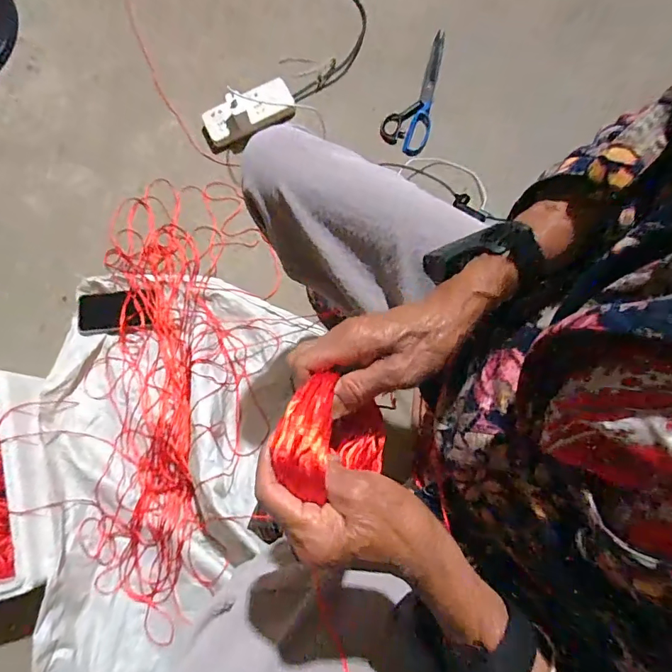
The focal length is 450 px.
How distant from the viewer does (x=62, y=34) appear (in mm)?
981

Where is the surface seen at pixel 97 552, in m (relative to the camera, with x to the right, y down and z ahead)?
(-0.409, 0.371, 0.765)

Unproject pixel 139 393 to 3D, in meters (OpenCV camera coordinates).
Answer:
(-0.370, 0.109, 0.838)

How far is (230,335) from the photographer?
85.1 centimetres

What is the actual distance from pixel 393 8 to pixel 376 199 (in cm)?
85.5

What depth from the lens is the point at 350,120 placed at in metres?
1.03

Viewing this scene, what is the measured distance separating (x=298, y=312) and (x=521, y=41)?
814mm

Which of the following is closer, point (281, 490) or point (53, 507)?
point (281, 490)

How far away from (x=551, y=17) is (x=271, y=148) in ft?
2.92

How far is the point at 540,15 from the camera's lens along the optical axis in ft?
3.17

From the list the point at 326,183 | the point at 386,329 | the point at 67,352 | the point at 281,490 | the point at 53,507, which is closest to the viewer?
the point at 281,490

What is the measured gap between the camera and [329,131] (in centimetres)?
102.1

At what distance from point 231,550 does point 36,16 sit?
1213mm

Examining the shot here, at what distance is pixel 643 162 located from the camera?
29.3cm

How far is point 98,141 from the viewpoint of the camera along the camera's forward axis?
97.0 cm

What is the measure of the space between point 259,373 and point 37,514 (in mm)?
410

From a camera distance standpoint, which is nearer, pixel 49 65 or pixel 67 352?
pixel 67 352

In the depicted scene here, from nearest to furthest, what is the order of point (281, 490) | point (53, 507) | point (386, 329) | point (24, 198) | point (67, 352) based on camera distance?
point (281, 490) → point (386, 329) → point (53, 507) → point (67, 352) → point (24, 198)

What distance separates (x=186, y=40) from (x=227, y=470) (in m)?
0.84

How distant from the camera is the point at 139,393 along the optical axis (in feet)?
2.75

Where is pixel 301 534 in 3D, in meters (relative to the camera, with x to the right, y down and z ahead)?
(-0.019, 0.111, 0.250)

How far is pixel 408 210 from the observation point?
1.460 feet

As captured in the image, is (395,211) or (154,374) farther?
(154,374)
